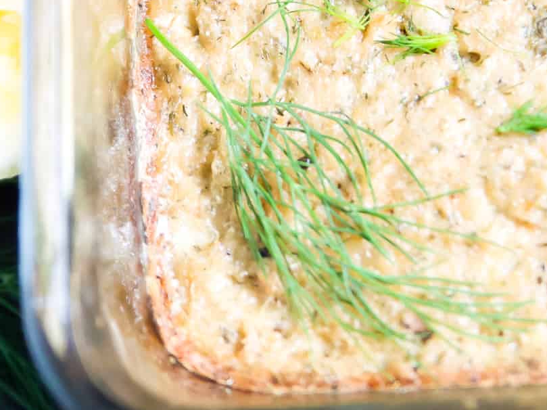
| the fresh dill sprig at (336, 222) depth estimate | 273 millimetres. |
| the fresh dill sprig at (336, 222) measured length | 72 millimetres. |
